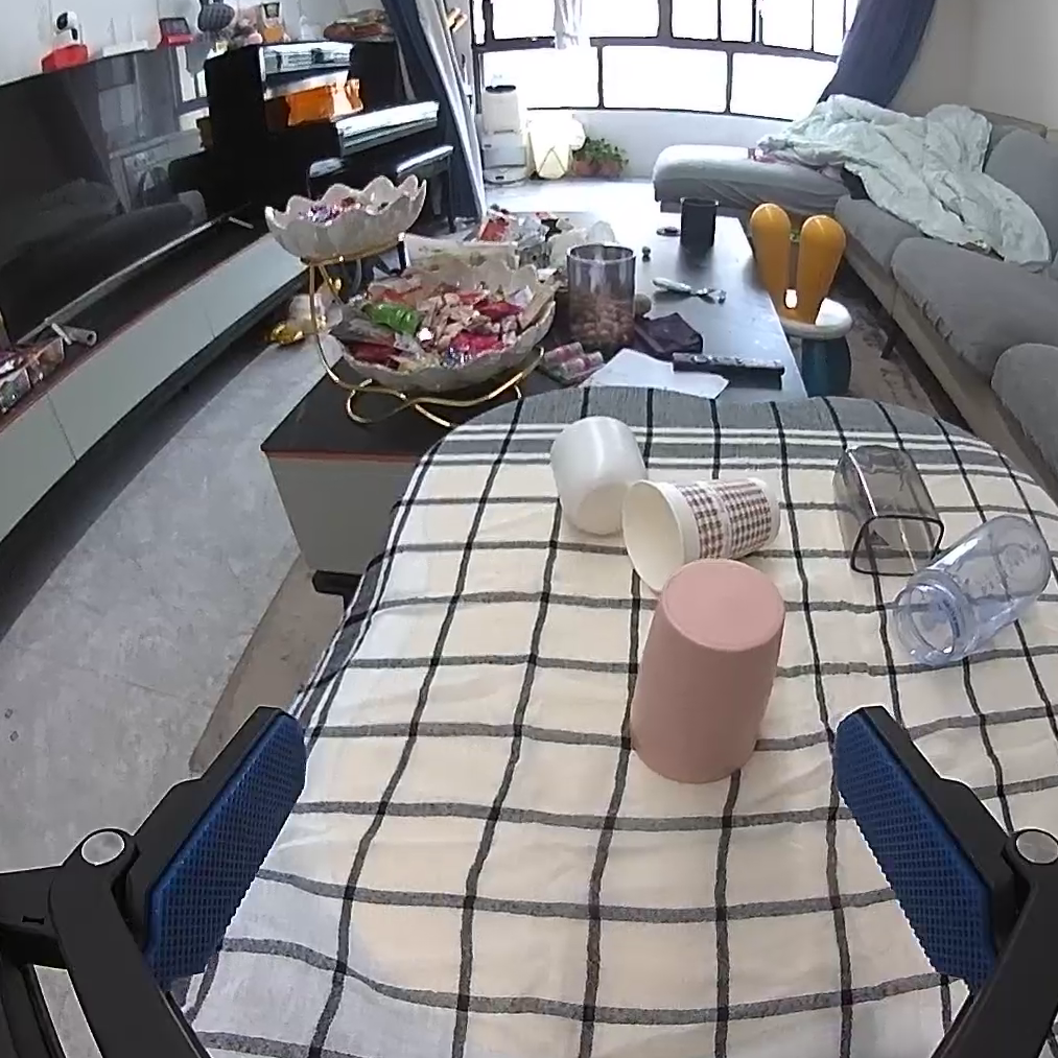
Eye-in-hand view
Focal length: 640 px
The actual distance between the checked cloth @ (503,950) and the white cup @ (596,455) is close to 321 millimetres.
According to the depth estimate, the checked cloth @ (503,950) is 255 millimetres from the camera.
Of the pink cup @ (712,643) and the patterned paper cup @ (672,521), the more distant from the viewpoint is the patterned paper cup.
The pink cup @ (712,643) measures 63 millimetres across.
